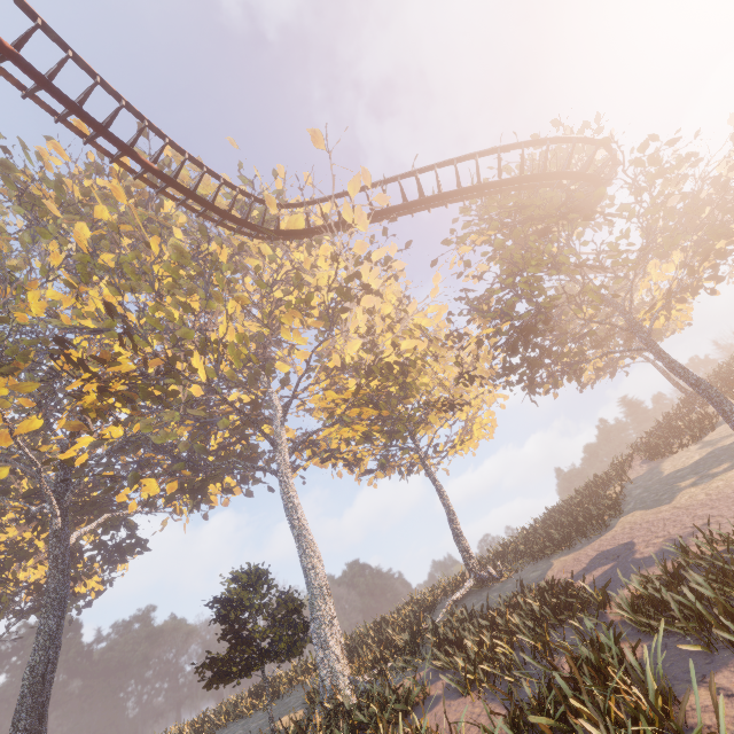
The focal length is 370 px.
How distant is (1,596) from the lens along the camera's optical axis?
25078 millimetres

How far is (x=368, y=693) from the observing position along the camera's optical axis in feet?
41.3

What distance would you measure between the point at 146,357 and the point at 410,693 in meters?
18.0

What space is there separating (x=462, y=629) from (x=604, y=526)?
9.83 metres

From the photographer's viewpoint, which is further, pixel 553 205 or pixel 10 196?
pixel 10 196

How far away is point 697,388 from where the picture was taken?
16.4 meters

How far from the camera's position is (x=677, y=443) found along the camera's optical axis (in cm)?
2391

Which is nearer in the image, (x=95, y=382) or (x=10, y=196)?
(x=95, y=382)

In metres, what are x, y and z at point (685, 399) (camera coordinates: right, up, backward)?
(26.23, -2.69, -30.25)

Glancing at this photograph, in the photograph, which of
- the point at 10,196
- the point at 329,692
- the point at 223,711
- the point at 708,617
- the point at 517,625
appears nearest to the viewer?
the point at 708,617

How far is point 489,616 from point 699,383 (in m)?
13.7

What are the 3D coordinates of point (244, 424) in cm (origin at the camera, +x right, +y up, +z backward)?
(-901, -427, -2708)

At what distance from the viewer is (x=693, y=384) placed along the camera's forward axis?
16.6m

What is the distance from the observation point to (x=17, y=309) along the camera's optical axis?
48.6 feet

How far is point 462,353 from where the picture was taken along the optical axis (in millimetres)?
27906

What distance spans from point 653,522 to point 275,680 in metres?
22.2

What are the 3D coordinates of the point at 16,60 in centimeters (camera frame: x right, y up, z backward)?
(-1044, 914, -1094)

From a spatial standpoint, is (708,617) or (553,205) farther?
(553,205)

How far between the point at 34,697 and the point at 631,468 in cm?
3564

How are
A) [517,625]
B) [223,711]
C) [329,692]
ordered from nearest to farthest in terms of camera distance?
1. [517,625]
2. [329,692]
3. [223,711]

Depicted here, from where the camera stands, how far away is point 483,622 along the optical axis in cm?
1352

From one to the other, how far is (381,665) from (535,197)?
2378 centimetres

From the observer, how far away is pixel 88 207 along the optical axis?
84.5 ft
